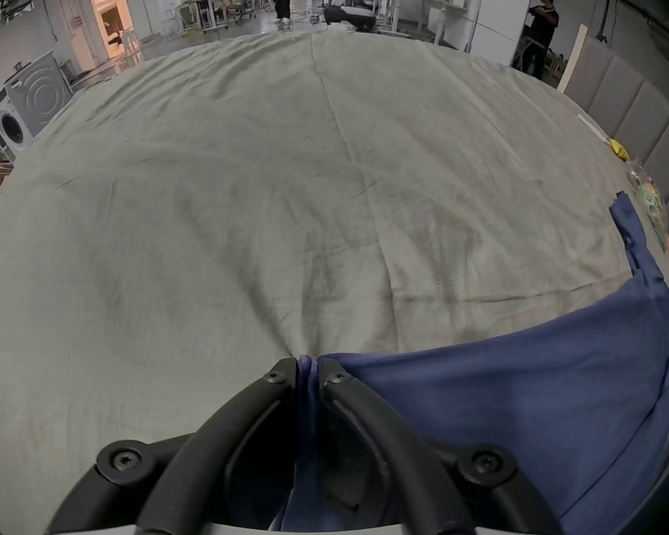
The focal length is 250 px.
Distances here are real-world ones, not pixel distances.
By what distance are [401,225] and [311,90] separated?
0.22 metres

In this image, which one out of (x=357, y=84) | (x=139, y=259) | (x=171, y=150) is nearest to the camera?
(x=139, y=259)

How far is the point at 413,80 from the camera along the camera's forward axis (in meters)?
0.30

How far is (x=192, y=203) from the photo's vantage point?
0.16m

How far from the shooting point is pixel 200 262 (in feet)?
0.45

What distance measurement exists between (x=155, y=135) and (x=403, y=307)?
304 mm

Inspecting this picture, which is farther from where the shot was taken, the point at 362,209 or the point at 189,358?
the point at 362,209

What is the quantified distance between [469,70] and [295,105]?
49.7cm

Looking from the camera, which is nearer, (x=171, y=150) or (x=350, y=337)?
(x=350, y=337)

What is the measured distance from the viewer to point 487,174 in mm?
204

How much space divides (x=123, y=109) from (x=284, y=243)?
1.357ft

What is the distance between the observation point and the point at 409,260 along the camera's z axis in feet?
0.50

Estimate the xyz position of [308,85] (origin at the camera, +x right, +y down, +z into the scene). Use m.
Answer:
(-0.028, -0.236, 0.262)

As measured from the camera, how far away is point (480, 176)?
0.20 m

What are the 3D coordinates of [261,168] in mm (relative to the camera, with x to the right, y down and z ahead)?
(-57, -78, 179)

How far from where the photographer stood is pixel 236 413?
64mm

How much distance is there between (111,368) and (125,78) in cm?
74.6

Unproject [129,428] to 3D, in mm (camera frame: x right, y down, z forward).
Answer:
(-112, 96, 87)

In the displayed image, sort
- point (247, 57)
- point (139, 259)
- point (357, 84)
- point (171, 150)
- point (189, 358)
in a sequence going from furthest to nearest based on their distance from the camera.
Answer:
1. point (247, 57)
2. point (357, 84)
3. point (171, 150)
4. point (139, 259)
5. point (189, 358)

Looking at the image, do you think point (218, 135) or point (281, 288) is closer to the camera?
point (281, 288)

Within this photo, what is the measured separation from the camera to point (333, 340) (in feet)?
0.41

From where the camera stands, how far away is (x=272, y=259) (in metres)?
0.14

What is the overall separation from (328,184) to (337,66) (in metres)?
0.29
